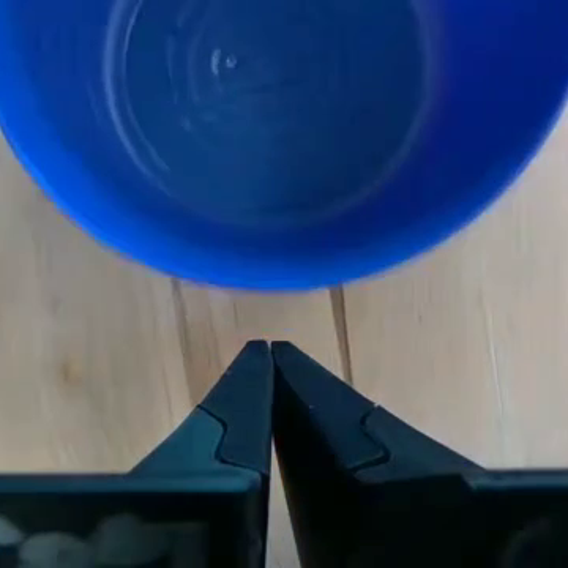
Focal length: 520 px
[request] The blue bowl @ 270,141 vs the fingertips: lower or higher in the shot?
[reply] higher
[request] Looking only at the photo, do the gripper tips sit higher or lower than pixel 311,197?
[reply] lower
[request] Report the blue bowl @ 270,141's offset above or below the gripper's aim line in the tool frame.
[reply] 42 millimeters up
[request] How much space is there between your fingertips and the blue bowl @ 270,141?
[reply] 65 millimeters
